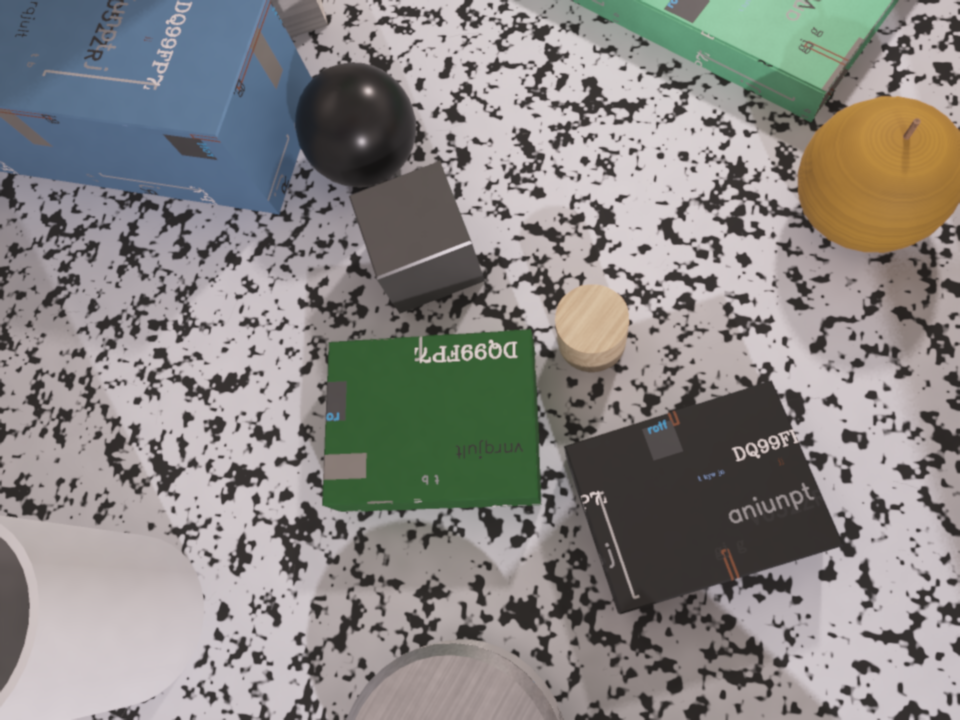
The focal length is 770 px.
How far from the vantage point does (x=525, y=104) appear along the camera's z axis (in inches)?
15.40

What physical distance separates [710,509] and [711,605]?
45 millimetres

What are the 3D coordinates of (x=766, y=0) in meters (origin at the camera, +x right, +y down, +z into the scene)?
(0.135, -0.169, 0.364)

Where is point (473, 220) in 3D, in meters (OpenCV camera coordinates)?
(-0.003, -0.068, 0.376)

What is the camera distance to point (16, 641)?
12.54 inches

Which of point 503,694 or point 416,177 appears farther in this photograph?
point 416,177

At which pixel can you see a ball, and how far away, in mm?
(355, 124), 340 mm

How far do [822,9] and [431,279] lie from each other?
8.69 inches

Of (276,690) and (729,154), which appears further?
(729,154)

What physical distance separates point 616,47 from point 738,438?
8.40 inches

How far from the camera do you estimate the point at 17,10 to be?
36.1cm

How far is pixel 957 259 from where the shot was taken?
0.339 metres

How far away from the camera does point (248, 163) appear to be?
1.160ft

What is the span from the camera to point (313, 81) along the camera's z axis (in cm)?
35.0

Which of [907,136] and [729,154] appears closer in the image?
[907,136]

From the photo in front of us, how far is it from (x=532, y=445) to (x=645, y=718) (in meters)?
0.115

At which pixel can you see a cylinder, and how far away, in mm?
(592, 327), 322 mm

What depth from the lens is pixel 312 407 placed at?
1.178 feet

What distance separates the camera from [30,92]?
1.134 feet
